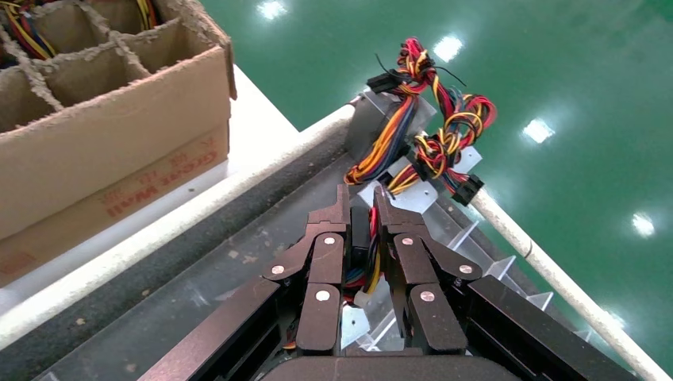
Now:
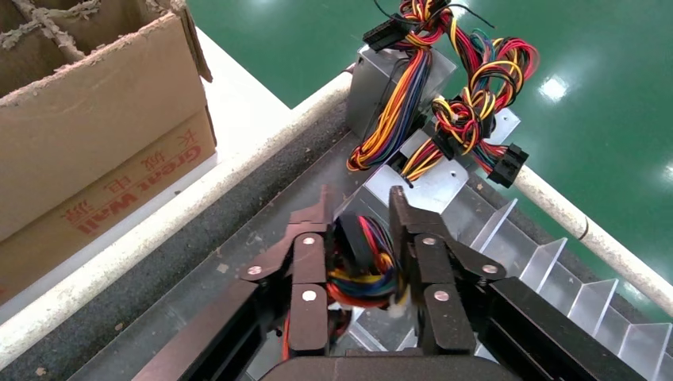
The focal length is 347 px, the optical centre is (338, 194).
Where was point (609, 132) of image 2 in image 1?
[578, 177]
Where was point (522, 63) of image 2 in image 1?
[484, 115]
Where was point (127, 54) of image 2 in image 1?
[182, 75]
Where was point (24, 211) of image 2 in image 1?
[77, 190]
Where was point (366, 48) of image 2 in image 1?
[368, 89]
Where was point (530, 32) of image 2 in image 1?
[514, 80]
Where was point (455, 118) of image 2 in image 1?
[429, 151]
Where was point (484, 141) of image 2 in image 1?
[451, 170]
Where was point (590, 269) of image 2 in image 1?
[534, 285]
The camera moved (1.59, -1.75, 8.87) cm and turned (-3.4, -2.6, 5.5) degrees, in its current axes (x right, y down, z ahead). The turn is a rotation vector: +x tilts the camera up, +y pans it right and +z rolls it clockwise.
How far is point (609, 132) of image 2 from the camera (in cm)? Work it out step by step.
Same point in image 1: (578, 177)
Lens distortion: small
Without the rotation = (578, 177) rotated by (3.4, 2.6, -5.5) degrees = (600, 131)
Shift in x = 600 - 609 = -9 px, too small to triangulate
Estimated depth ≈ 171.5 cm
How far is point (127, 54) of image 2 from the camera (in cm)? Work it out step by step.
Same point in image 1: (182, 75)
Lens distortion: small
Without the rotation = (182, 75) rotated by (3.4, 2.6, -5.5) degrees = (186, 69)
Shift in x = 186 - 127 = 59 px
Pixels from centre = 186 - 338 = -152 px
Depth = (focal length * move right - pixels from centre * move ahead) / shift = (347 * 1.59 - (-152) * 8.87) / 59 = (551.73 - (-1348.24)) / 59 = 1899.97 / 59 = 32.2 cm
